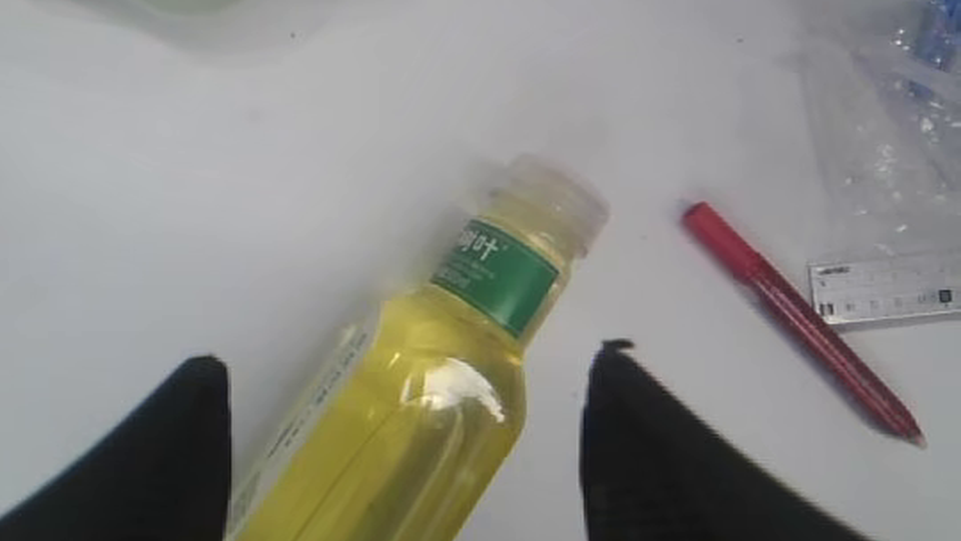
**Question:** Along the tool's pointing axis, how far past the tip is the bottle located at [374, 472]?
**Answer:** 12.4 centimetres

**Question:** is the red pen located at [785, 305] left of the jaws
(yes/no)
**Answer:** no

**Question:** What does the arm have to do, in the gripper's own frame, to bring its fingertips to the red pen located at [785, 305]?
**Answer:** 15.1 centimetres right, 9.5 centimetres down, 20.7 centimetres forward

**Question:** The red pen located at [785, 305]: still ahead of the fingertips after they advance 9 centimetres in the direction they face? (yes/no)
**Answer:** yes

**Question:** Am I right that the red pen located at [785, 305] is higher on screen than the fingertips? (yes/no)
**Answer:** yes

